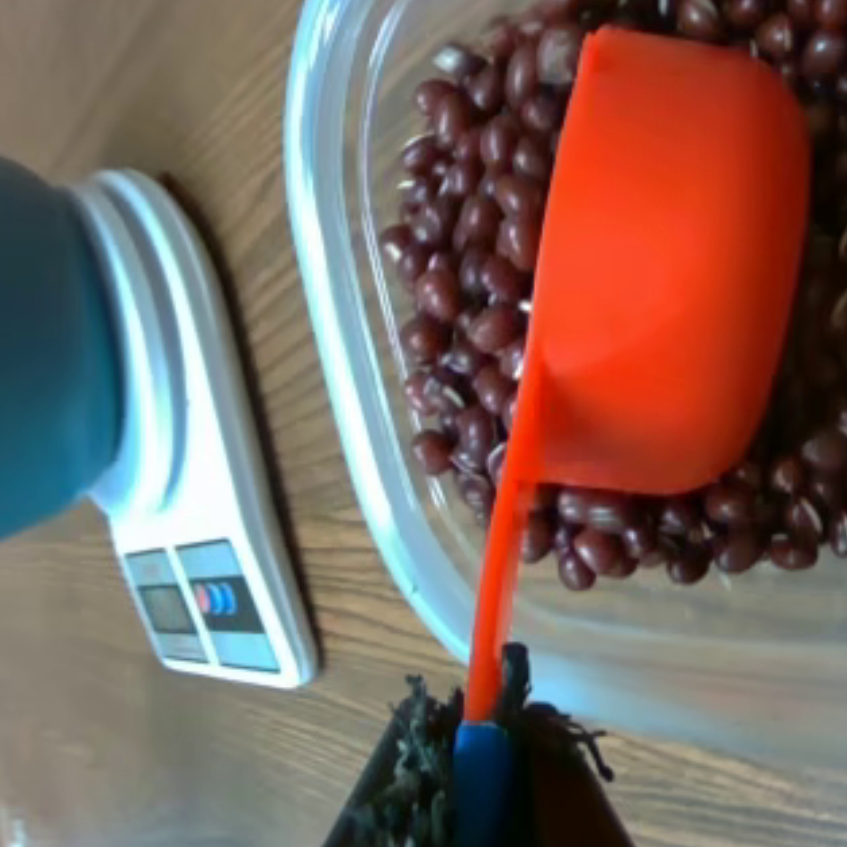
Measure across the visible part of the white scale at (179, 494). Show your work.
Physical span ≈ 21.1 cm
Opposite edges: (99, 175), (230, 678)
Apparent span = √((230 − 99)² + (678 − 175)²) = 520 px
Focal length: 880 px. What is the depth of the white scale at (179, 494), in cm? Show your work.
Depth = focal length × physical span ÷ apparent span = 880 × 21.1 ÷ 520 = 35.7 cm
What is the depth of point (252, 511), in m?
0.32
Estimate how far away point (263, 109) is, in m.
0.29
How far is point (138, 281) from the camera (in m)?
0.32
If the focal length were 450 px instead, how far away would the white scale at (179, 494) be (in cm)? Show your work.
Depth = focal length × physical span ÷ apparent span = 450 × 21.1 ÷ 520 = 18.3 cm
